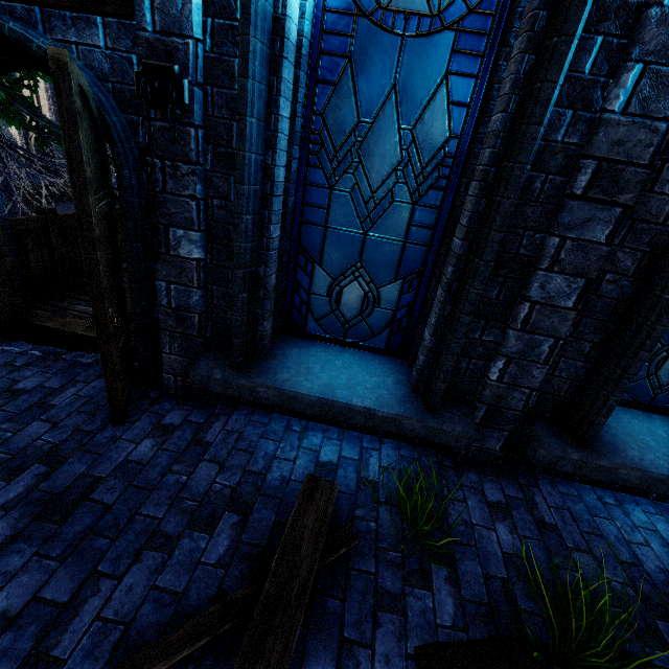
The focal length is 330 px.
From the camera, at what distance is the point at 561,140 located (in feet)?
7.04

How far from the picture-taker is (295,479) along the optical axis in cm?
277

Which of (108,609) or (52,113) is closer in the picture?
(108,609)

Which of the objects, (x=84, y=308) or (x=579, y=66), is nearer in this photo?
(x=579, y=66)

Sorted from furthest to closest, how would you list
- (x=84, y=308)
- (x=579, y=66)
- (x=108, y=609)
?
(x=84, y=308) → (x=579, y=66) → (x=108, y=609)

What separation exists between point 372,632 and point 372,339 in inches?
87.2

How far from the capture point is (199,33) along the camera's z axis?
2.17 m

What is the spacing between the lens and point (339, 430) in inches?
133

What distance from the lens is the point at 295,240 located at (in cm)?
307

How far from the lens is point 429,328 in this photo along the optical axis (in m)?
2.81

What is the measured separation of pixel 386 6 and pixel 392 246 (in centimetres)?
162

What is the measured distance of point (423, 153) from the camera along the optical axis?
263 centimetres

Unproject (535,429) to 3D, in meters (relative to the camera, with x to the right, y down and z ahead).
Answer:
(1.73, 0.81, 2.87)

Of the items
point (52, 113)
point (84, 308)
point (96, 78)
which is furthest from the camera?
point (52, 113)

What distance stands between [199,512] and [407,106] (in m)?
3.36

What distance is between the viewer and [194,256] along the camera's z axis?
2779mm

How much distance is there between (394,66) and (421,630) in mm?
3724

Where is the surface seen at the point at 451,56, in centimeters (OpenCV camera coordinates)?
(82, -196, 236)

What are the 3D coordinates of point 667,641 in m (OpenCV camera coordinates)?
(2.12, 1.95, 2.13)

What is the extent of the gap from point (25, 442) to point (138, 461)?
910 millimetres

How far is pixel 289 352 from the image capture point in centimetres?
326

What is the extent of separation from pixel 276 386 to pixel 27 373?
2666mm

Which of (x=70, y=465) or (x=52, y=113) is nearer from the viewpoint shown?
(x=70, y=465)
